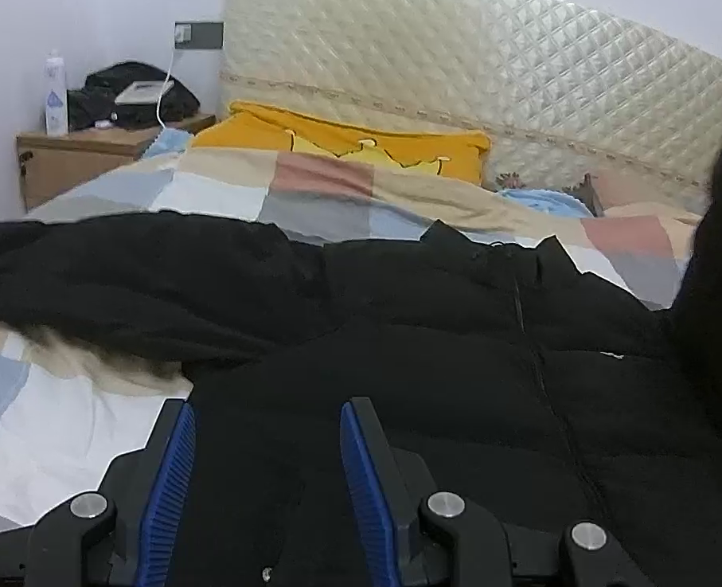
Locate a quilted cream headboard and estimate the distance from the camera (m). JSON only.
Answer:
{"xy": [475, 45], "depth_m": 1.073}

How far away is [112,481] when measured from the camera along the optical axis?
0.082 metres

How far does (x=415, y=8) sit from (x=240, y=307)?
978 millimetres

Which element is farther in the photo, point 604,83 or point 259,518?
point 604,83

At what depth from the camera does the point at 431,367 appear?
42.0cm

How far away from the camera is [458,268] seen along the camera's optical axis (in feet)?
1.955

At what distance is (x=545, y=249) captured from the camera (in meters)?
0.647

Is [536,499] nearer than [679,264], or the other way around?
[536,499]

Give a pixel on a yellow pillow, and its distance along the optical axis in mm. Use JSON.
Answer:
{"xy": [357, 142], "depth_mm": 1023}

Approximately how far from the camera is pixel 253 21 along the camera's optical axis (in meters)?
1.124

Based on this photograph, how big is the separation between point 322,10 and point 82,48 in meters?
0.759

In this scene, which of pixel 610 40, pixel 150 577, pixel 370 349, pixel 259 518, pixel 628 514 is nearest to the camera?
pixel 150 577

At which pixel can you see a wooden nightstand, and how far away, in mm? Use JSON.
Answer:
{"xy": [87, 150], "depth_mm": 1013}

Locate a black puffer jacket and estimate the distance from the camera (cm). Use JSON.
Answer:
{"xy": [475, 412], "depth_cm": 37.2}

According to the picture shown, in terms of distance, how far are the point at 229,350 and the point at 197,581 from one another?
0.217 metres

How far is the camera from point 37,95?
1.055 meters

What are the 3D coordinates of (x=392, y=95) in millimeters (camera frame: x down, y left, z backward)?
(-488, -90, -1148)

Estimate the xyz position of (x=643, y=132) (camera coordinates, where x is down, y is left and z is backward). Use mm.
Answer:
(-399, -752, -1069)

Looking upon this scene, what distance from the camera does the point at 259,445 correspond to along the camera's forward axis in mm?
308

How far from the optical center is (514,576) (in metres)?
0.070

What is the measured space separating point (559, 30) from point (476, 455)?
111.3 centimetres
